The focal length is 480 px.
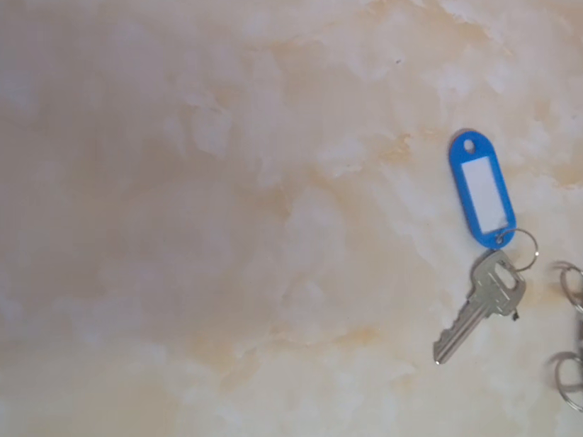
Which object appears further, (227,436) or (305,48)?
(305,48)

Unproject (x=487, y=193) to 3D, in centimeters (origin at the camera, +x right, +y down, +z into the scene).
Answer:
(8.4, -1.0, 19.7)

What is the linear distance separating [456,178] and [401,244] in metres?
0.04

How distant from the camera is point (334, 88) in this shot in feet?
0.64

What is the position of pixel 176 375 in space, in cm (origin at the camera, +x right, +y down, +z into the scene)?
(-4.0, 5.2, 17.1)

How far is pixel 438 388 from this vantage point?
185 mm

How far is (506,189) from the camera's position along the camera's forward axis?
0.665ft

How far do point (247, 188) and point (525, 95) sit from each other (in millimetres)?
132

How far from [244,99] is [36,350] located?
0.11m

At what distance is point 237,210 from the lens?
183 mm

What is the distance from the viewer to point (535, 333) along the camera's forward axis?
7.69 inches

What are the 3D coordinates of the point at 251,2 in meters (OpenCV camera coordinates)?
(-0.014, -0.077, 0.196)

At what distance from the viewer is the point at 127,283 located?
0.17m

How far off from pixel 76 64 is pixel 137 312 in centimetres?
8.4

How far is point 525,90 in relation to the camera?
0.21 metres

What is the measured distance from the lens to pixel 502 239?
195mm

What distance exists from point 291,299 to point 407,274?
0.05 metres

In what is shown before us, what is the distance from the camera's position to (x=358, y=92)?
0.20 m

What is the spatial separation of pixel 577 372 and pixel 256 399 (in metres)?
0.14

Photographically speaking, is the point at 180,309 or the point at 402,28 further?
the point at 402,28

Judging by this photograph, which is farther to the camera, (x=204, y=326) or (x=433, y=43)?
(x=433, y=43)
